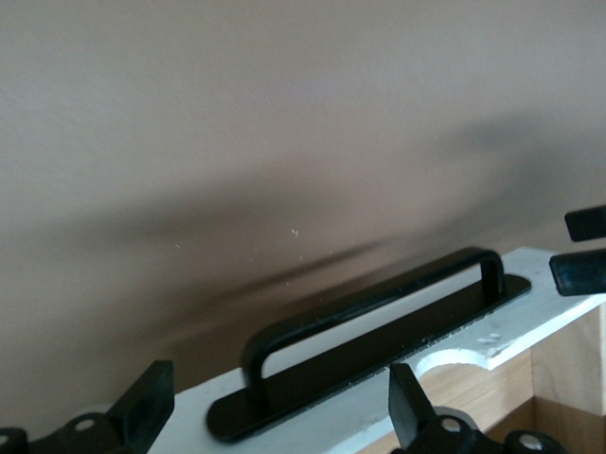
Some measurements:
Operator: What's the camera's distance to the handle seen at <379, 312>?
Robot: 22.6 centimeters
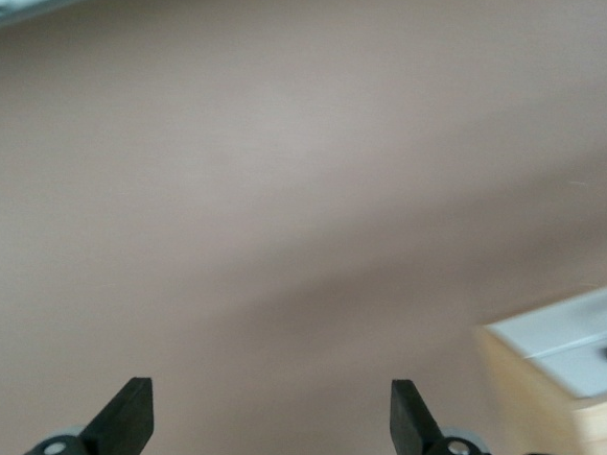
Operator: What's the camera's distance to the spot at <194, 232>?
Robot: 50.7 centimeters
